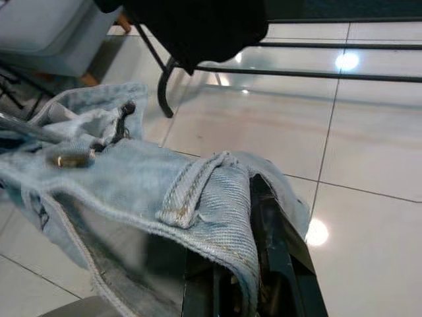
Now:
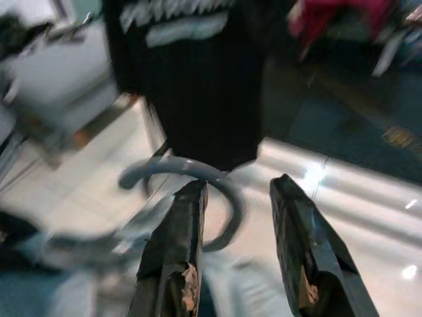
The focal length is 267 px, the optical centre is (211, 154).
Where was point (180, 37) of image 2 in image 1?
out of view
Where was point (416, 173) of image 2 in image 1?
out of view
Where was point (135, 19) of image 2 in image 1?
out of view
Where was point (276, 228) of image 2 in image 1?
on the gripper
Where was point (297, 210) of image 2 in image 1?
on the gripper
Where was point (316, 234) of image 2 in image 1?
on the gripper
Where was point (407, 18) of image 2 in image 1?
out of view
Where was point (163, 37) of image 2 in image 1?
out of view
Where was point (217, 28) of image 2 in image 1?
out of view
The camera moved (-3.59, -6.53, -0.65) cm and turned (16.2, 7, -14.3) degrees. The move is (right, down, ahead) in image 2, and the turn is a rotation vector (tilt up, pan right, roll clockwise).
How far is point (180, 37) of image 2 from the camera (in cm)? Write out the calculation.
In image 1: out of view, so can't triangulate
Estimated depth ~ 57.0 cm
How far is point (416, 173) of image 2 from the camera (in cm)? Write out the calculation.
In image 1: out of view, so can't triangulate
Estimated depth ~ 94.9 cm
